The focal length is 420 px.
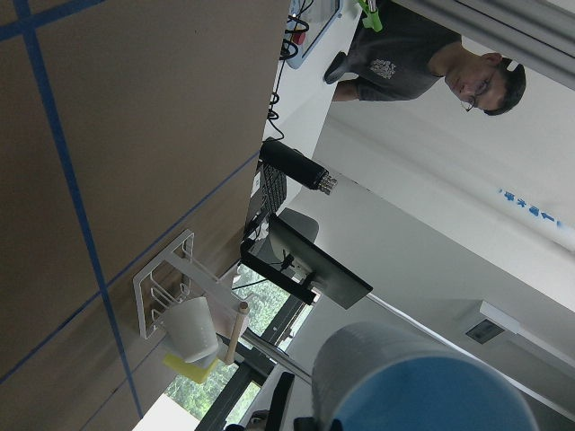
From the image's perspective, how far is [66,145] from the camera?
38.4 cm

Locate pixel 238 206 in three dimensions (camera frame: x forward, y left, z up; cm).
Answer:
(91.3, 10.8, 2.4)

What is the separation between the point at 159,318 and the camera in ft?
2.76

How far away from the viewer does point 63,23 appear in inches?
12.35

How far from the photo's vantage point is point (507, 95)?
143.3 cm

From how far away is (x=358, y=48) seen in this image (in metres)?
1.59

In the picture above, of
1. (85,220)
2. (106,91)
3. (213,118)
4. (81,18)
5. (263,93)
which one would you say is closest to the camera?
(81,18)

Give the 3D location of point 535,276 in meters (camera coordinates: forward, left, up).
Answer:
(2.282, -1.357, -0.319)

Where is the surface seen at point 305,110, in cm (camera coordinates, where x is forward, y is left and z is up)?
(129.9, -5.3, 33.3)

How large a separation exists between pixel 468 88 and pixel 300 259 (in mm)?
866

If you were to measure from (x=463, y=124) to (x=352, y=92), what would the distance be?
45.69 inches

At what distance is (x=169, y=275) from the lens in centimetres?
77.8

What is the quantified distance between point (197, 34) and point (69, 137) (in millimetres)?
181

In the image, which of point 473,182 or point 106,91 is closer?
point 106,91

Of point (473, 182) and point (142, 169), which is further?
point (473, 182)

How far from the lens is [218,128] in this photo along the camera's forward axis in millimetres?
630

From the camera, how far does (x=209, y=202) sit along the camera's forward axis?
0.76 metres

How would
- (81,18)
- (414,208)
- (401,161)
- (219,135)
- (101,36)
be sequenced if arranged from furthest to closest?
(401,161)
(414,208)
(219,135)
(101,36)
(81,18)

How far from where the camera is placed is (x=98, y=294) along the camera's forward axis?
23.14 inches

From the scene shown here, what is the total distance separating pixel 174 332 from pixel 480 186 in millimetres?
2252

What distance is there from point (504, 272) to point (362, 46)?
1.49m

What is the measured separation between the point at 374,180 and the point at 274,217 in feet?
5.07

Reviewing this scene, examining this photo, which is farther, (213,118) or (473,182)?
(473,182)
